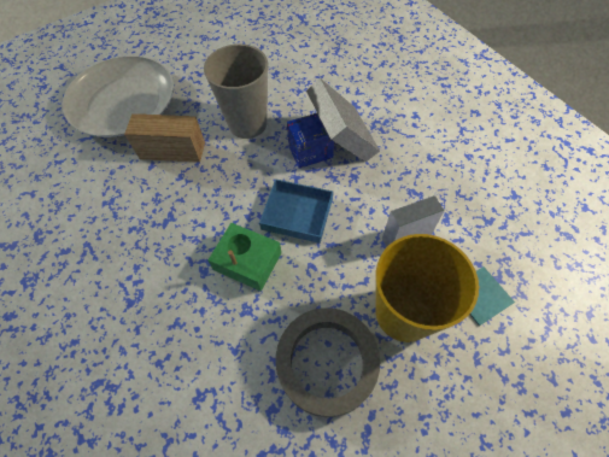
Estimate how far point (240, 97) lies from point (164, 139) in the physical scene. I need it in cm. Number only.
11.6
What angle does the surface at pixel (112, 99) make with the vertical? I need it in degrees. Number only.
90
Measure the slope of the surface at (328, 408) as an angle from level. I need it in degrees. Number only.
1
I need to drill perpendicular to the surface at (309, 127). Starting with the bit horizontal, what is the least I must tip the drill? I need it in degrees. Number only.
90
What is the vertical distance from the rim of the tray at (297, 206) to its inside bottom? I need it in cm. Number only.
1.6
